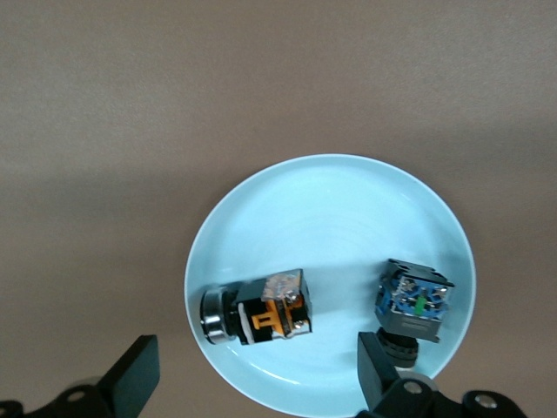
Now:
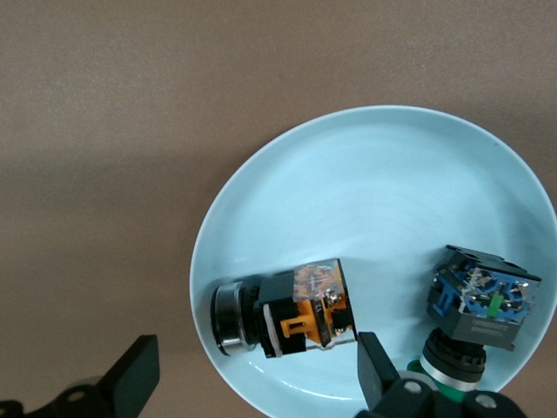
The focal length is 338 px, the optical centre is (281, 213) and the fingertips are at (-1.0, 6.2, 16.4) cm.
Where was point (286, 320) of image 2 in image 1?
[256, 316]
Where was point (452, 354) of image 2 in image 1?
[390, 345]
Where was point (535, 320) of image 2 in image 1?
[454, 317]
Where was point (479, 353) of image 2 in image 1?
[412, 345]
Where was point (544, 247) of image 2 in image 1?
[461, 261]
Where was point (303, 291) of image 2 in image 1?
[270, 293]
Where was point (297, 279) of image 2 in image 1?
[267, 284]
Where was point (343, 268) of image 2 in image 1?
[305, 276]
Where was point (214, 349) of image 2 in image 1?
[203, 339]
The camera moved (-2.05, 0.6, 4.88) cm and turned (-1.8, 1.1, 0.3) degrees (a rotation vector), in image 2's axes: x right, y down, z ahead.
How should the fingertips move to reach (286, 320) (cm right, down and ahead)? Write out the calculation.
Match in image 1: (256, 316)
Lens distortion: small
Without the rotation = (256, 316) rotated by (1.8, -1.1, -0.3) degrees = (250, 305)
Disparity in x = 250 - 286 = -36 px
Pixels from centre = 250 - 281 = -31 px
Depth = (focal length · move right - pixels from centre · move ahead) / disparity = (338 · (-2.05) - (-31) · 4.88) / (-36) = (-692.9 - (-151.28)) / (-36) = -541.62 / (-36) = 15.0 cm
Right of the camera = (x - centre x) · depth / focal length = (286 - 281) · 15.0 / 338 = 0.2 cm
Down from the camera = (y - centre y) · depth / focal length = (320 - 213) · 15.0 / 338 = 4.7 cm
Offset = (right, down, depth) - fingertips = (0.2, 4.7, 15.0) - (-1.0, 6.2, 16.4) = (1.2, -1.5, -1.4) cm
Between the fingers? maybe
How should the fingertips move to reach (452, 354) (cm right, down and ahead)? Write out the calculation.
Match in image 1: (390, 345)
Lens distortion: small
Without the rotation = (390, 345) rotated by (1.8, -1.1, -0.3) degrees = (382, 332)
Disparity in x = 382 - 452 = -70 px
Pixels from centre = 382 - 281 = 101 px
Depth = (focal length · move right - pixels from centre · move ahead) / disparity = (338 · (-2.05) - 101 · 4.88) / (-70) = (-692.9 - 492.88) / (-70) = -1185.78 / (-70) = 16.9 cm
Right of the camera = (x - centre x) · depth / focal length = (452 - 281) · 16.9 / 338 = 8.5 cm
Down from the camera = (y - centre y) · depth / focal length = (354 - 213) · 16.9 / 338 = 7.0 cm
Offset = (right, down, depth) - fingertips = (8.5, 7.0, 16.9) - (-1.0, 6.2, 16.4) = (9.5, 0.8, 0.5) cm
Between the fingers? no
